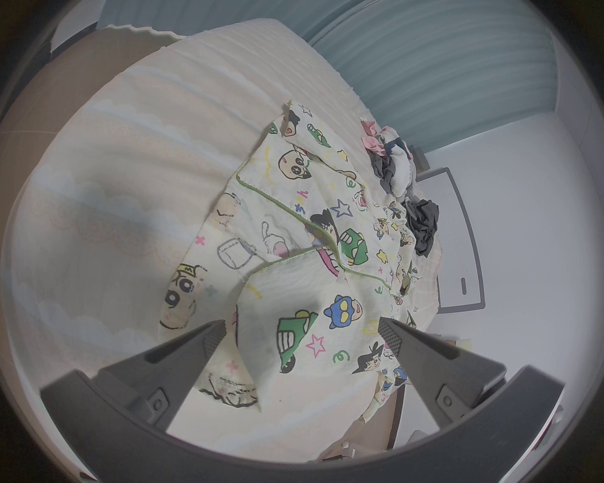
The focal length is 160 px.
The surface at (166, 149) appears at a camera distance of 9.5 cm.
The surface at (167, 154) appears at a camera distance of 9.6 cm.
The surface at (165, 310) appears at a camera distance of 7.6 cm.
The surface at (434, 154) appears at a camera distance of 147.1 cm.
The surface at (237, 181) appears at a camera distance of 12.9 cm.
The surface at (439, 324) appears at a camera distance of 108.2 cm.
